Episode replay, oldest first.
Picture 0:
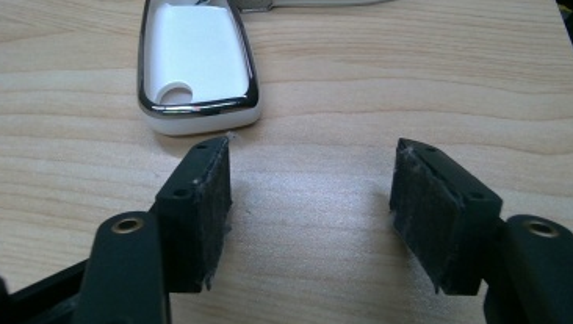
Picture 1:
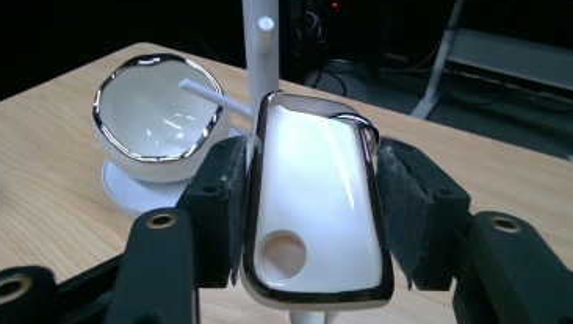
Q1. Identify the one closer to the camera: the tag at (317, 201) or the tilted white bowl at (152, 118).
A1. tag

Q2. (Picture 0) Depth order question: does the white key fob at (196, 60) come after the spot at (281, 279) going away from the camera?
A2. Yes.

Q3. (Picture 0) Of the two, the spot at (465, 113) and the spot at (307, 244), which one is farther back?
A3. spot at (465, 113)

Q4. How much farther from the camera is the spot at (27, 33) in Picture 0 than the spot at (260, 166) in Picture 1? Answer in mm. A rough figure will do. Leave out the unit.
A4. 56

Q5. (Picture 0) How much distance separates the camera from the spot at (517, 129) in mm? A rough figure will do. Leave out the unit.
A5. 125

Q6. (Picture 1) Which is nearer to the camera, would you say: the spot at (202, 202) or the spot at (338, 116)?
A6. spot at (202, 202)

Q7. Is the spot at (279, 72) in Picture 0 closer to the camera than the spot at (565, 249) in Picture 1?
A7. Yes.

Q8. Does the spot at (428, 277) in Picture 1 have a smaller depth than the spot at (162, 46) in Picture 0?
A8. Yes.

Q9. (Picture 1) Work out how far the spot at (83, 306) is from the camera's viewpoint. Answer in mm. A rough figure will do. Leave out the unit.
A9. 64

